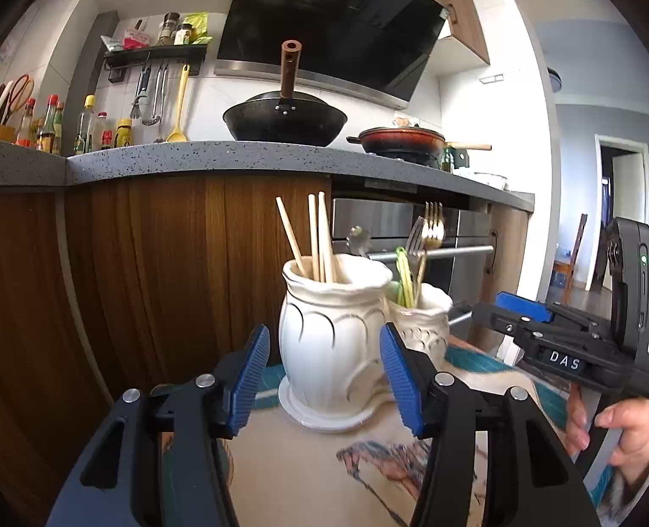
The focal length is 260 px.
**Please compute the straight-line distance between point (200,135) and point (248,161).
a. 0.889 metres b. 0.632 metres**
b

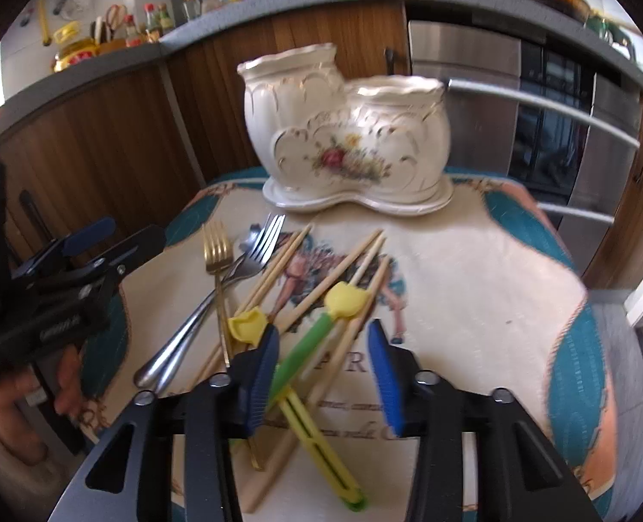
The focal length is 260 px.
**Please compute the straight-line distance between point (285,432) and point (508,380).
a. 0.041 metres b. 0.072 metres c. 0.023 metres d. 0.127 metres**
d

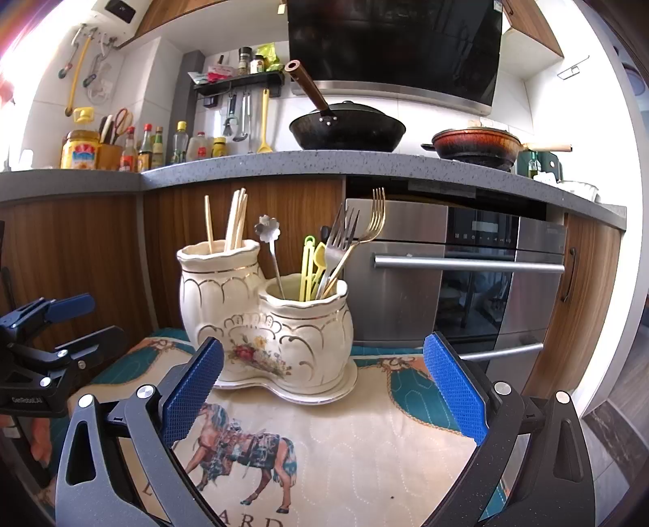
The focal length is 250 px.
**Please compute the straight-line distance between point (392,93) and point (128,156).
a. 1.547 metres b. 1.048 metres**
b

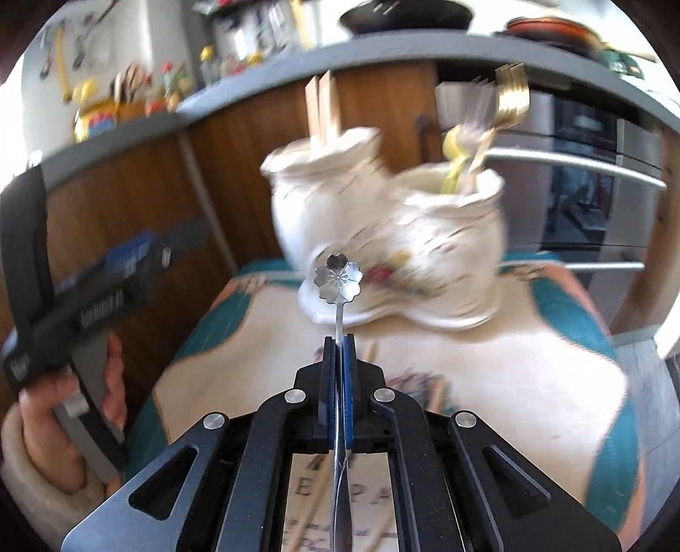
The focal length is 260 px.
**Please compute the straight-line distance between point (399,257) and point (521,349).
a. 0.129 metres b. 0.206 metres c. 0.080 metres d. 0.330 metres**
a

